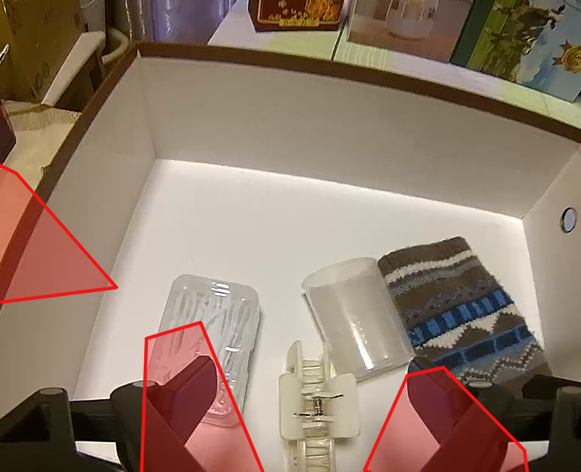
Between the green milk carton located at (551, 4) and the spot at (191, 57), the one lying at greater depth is the green milk carton located at (551, 4).
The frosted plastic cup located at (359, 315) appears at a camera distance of 27.2 cm.
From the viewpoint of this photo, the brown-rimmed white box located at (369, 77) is 26.0 cm away.
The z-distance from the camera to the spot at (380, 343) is 26.5 cm.
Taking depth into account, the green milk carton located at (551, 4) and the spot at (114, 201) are 50.5 cm apart.
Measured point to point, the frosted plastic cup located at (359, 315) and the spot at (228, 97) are 17.6 cm apart.
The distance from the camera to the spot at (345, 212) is 33.3 cm.
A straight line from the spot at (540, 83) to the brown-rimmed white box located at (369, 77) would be 37.0 cm long.
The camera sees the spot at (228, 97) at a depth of 28.6 cm.
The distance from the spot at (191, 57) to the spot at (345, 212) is 16.7 cm.
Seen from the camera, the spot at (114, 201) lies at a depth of 27.5 cm.
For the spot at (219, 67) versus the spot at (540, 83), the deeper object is the spot at (540, 83).
